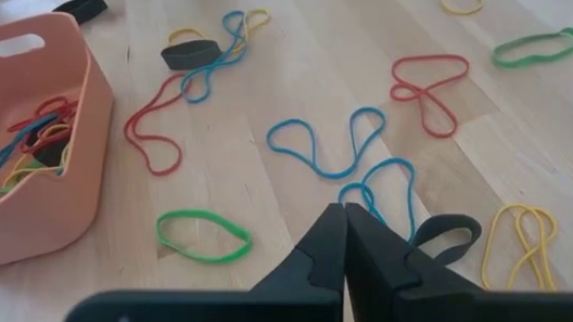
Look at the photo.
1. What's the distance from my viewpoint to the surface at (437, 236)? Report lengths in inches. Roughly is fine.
9 in
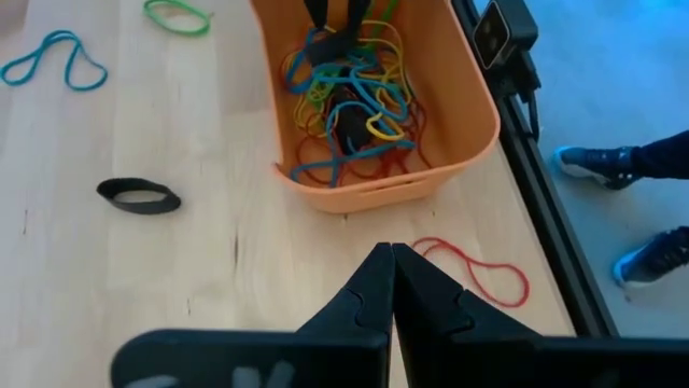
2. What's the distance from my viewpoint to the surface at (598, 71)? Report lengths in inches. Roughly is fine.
51 in
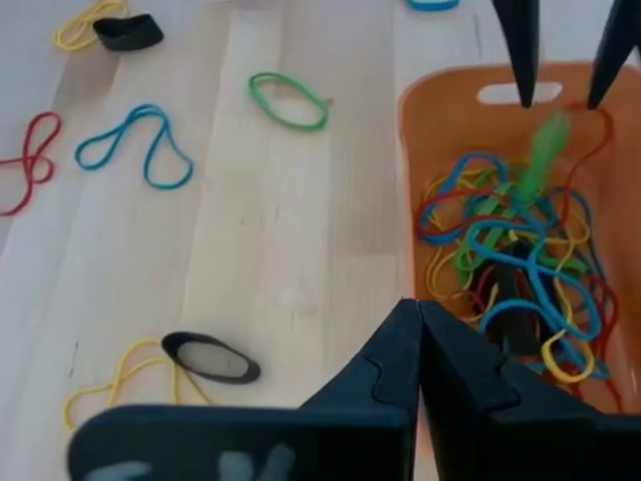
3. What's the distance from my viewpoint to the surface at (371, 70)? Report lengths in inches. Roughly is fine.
13 in
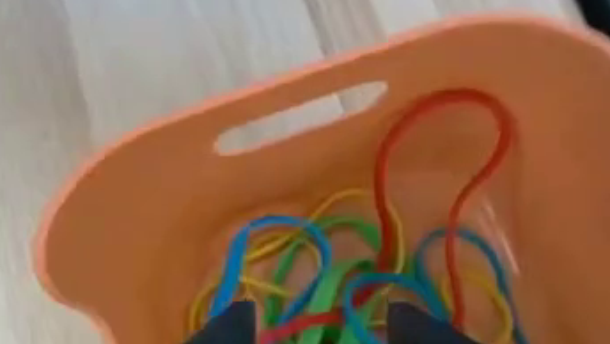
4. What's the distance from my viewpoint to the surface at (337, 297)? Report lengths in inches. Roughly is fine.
7 in
